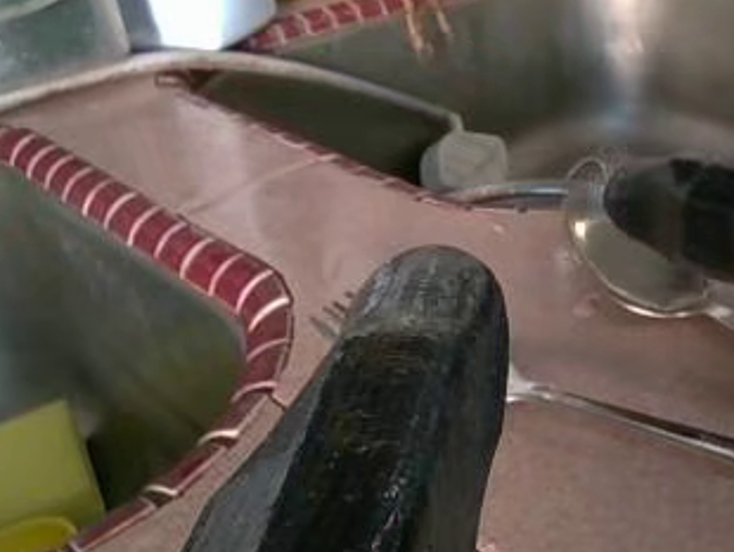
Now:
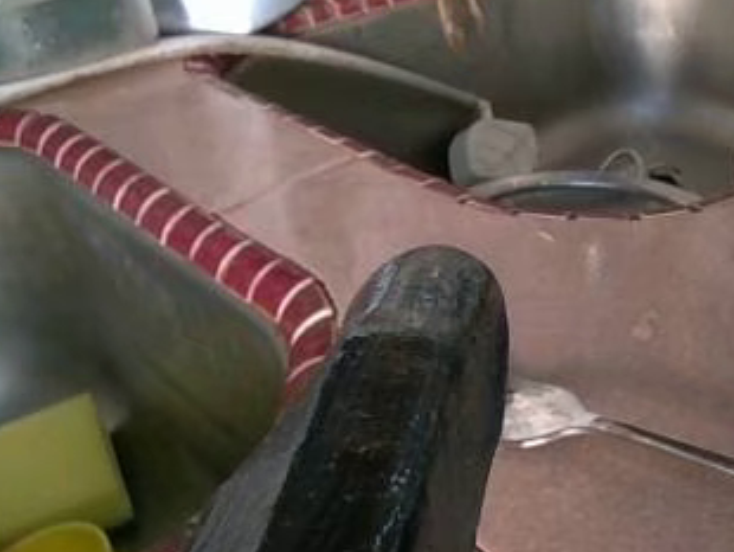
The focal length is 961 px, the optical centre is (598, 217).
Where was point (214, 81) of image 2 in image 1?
[184, 95]
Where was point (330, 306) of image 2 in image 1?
[287, 295]
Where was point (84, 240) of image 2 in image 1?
[56, 247]
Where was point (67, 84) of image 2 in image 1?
[40, 98]
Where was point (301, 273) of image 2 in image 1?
[262, 267]
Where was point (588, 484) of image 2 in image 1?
[524, 447]
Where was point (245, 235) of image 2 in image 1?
[209, 233]
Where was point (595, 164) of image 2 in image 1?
[562, 173]
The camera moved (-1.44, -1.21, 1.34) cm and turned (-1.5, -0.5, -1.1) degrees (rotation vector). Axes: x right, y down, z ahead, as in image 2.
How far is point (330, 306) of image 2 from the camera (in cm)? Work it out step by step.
Same point in image 1: (287, 295)
Lens distortion: small
Without the rotation = (287, 295) rotated by (1.5, 0.5, 1.1) degrees = (296, 264)
Parallax in y = 264 - 306 = -42 px
Pixels from centre = 264 - 217 = 47 px
Depth = (focal length × move down - pixels from centre × move ahead) / parallax = (961 × (-1.21) - 47 × 1.34) / (-42) = (-1162.81 - 62.98) / (-42) = -1225.79 / (-42) = 29.2 cm
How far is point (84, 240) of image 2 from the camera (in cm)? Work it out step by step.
Same point in image 1: (56, 247)
Lens distortion: small
Without the rotation = (56, 247) rotated by (1.5, 0.5, 1.1) degrees = (67, 211)
Parallax in y = 211 - 240 = -29 px
Pixels from centre = 211 - 217 = -6 px
Depth = (focal length × move down - pixels from centre × move ahead) / parallax = (961 × (-1.21) - (-6) × 1.34) / (-29) = (-1162.81 - (-8.04)) / (-29) = -1154.77 / (-29) = 39.8 cm
